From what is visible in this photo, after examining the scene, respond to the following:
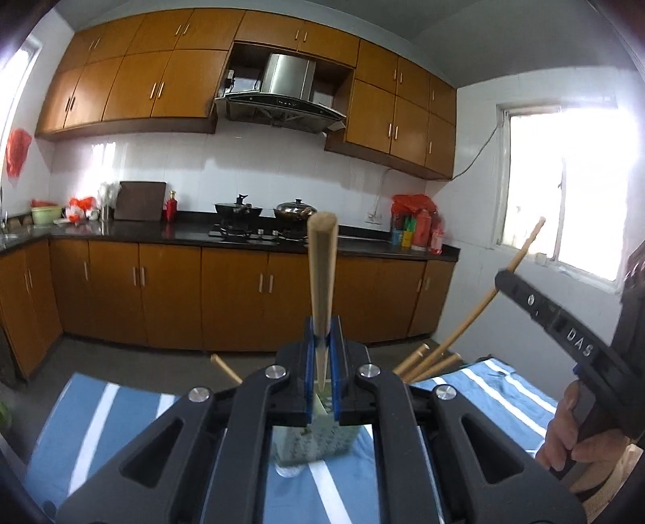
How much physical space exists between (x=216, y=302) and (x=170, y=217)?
29.70 inches

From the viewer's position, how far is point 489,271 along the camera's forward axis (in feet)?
5.256

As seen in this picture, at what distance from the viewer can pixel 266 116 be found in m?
1.492

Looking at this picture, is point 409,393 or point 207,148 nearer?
point 409,393

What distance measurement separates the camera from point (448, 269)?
6.210ft

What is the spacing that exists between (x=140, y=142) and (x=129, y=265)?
1.021 meters

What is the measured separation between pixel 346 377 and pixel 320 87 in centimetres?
223.0

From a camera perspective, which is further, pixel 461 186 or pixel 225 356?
pixel 461 186

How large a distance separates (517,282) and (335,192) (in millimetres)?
1945

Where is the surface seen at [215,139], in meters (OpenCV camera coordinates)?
(-0.793, -0.927, 1.565)

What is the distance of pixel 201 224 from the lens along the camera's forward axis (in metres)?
1.595

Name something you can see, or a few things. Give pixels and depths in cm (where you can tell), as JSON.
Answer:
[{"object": "blue striped table", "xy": [93, 419]}, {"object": "wooden chopstick", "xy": [321, 278]}, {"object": "green utensil holder", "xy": [319, 441], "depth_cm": 29.3}]

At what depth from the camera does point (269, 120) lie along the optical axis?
1554 millimetres

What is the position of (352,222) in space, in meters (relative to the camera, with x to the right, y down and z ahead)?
(0.271, -0.351, 2.117)

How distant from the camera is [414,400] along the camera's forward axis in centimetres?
7.0

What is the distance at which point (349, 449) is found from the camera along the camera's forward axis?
332 mm

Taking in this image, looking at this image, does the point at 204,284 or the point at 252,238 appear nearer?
the point at 204,284

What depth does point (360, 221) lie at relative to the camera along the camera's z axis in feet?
7.015
